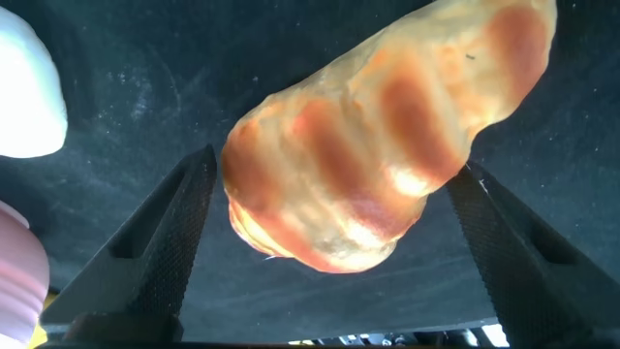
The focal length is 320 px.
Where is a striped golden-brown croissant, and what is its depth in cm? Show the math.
Position in the image: (352, 143)
Opposite edges: (333, 62), (457, 170)
Apparent span = sqrt((457 - 333)^2 + (170 - 62)^2) = 164 px
Actual span ≈ 5.0 cm
Depth = focal length * actual span / apparent span = 320 * 5.0 / 164 = 9.8 cm
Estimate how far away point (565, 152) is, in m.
0.12
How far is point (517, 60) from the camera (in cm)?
7.6
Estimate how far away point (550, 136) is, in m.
0.12
